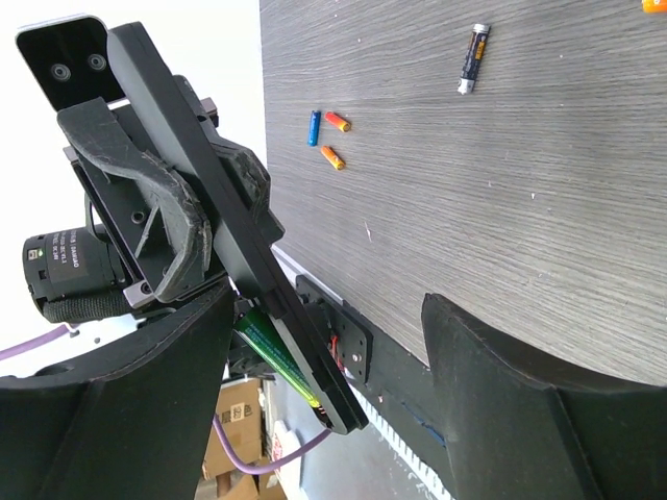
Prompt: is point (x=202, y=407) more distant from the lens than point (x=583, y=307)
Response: no

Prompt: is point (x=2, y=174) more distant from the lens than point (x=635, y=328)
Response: yes

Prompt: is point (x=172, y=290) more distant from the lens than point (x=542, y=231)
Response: no

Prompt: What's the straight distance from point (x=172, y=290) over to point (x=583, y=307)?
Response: 0.220m

